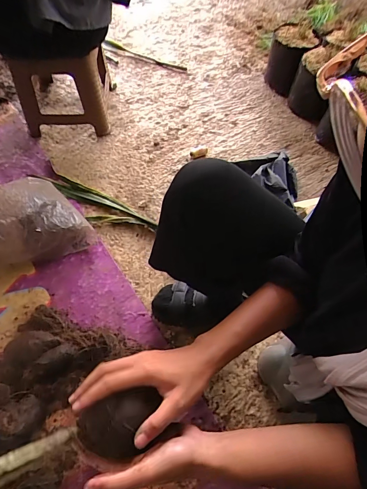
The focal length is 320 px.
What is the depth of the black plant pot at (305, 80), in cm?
108.3
